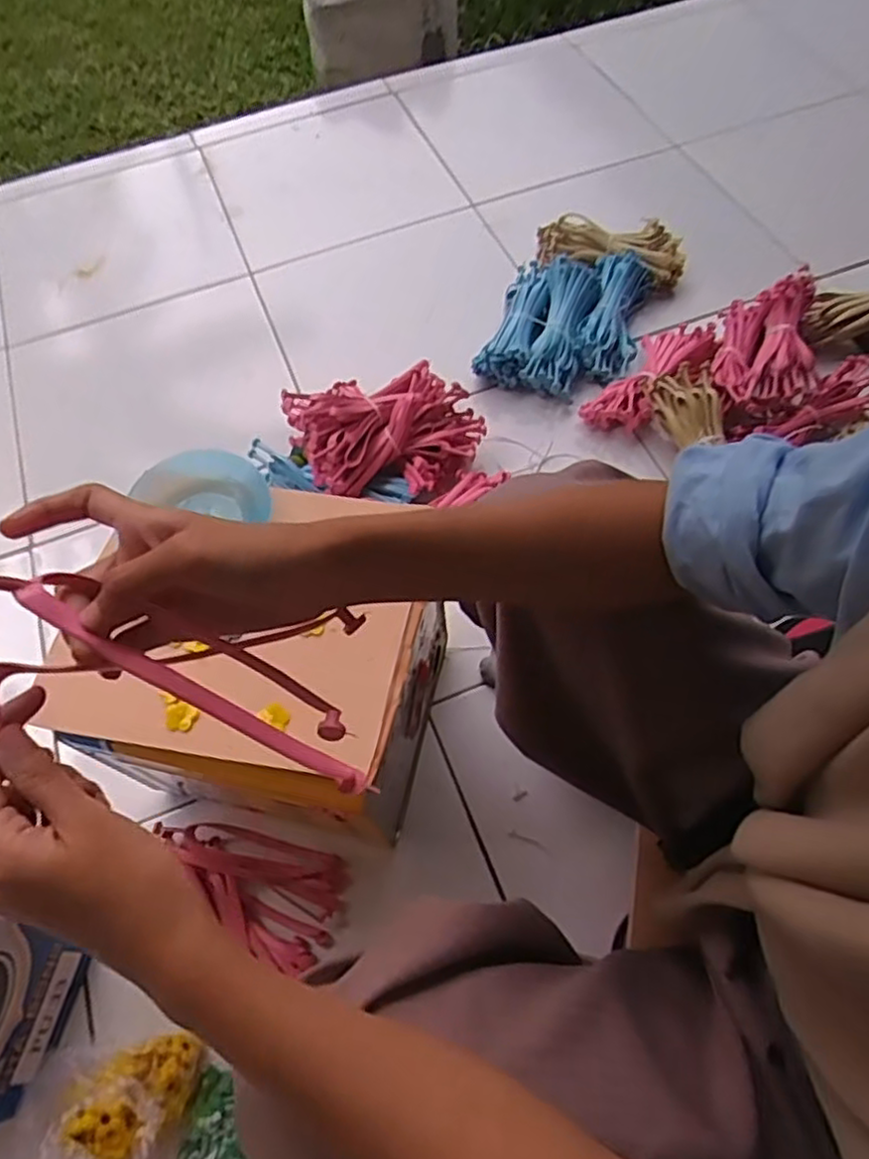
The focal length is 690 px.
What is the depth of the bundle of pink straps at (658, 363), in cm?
93.5
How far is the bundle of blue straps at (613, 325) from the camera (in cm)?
98.4
